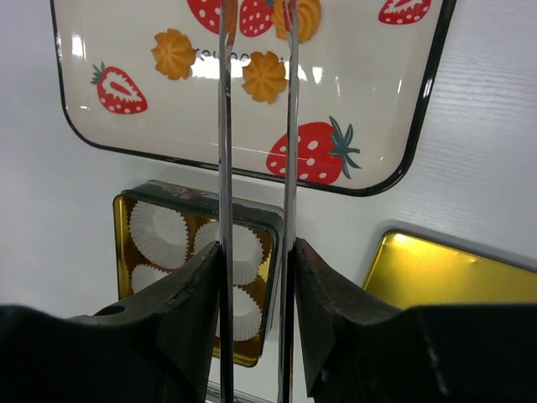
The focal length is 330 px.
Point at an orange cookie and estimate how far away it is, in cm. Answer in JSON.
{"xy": [263, 75], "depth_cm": 29.7}
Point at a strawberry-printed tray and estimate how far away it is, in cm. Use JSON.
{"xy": [138, 59], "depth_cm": 32.3}
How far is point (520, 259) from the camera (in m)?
0.297
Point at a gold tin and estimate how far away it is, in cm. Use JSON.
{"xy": [414, 272], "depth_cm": 32.4}
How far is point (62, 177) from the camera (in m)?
0.401
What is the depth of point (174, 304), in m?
0.077
